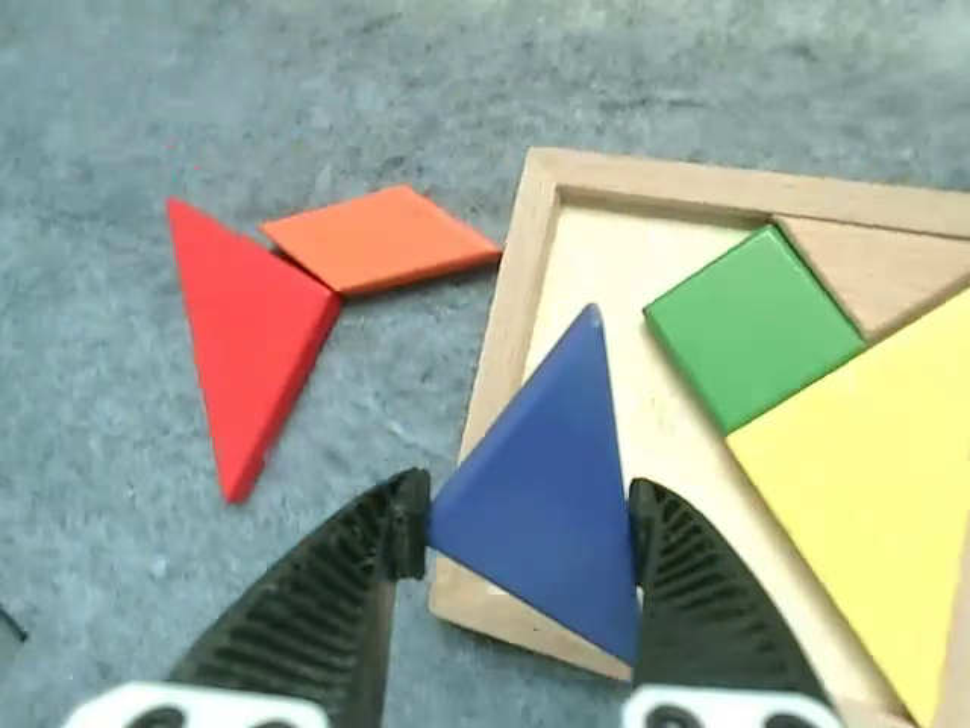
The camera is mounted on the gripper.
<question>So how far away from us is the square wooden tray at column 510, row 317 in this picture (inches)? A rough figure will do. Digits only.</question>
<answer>7</answer>
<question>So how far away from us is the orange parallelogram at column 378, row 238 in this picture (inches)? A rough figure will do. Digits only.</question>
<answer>7</answer>
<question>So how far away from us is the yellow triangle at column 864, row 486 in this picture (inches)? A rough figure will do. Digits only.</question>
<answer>6</answer>
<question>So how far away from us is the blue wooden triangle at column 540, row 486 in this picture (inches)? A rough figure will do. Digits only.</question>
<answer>4</answer>
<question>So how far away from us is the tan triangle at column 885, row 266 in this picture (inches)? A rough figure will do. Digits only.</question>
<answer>6</answer>
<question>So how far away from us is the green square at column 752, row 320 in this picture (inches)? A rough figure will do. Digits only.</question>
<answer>6</answer>
